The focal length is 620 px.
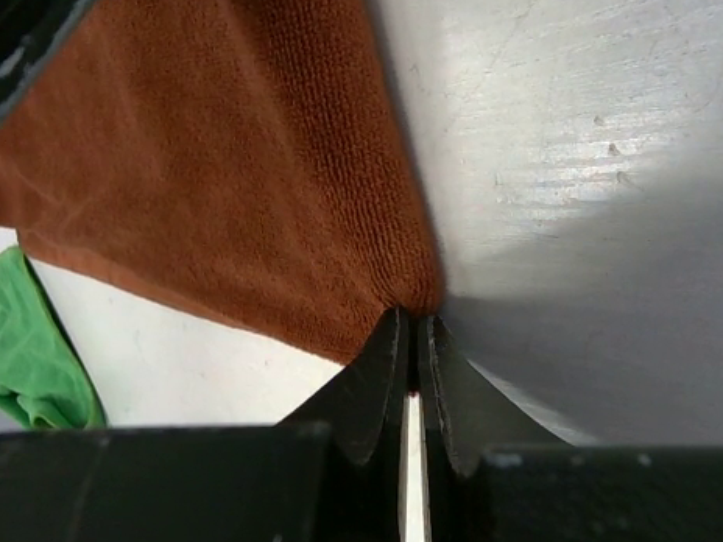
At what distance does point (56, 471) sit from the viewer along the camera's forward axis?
35 mm

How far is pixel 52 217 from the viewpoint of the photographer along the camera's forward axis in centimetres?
31.5

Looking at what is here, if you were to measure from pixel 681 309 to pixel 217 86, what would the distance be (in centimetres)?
12.5

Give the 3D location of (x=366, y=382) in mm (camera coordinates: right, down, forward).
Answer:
(1, 18, 99)

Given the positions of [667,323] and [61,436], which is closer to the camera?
[61,436]

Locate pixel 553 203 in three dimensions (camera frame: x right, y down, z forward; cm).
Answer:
(3.6, -1.3, 11.0)

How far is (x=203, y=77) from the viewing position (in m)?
0.167

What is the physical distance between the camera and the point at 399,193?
0.134 meters

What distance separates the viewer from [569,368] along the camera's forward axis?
124mm

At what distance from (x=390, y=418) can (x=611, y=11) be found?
69 millimetres

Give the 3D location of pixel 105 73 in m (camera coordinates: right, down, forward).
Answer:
(-0.083, -0.064, 0.205)

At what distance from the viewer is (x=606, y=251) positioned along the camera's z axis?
10.6 cm

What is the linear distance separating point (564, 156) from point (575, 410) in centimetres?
5.5

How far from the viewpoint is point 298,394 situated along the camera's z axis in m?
0.226

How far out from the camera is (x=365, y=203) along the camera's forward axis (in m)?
0.139

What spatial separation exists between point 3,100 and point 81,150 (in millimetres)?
192

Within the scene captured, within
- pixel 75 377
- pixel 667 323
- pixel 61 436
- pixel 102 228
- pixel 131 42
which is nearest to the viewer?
pixel 61 436

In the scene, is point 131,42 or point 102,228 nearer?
point 131,42

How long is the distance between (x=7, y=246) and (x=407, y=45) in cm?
49.1

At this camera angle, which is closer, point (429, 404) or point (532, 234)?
point (429, 404)

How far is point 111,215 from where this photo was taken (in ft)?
0.841

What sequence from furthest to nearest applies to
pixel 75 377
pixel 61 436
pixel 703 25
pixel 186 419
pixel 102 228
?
pixel 75 377 → pixel 186 419 → pixel 102 228 → pixel 703 25 → pixel 61 436

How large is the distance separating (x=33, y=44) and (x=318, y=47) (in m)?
0.066
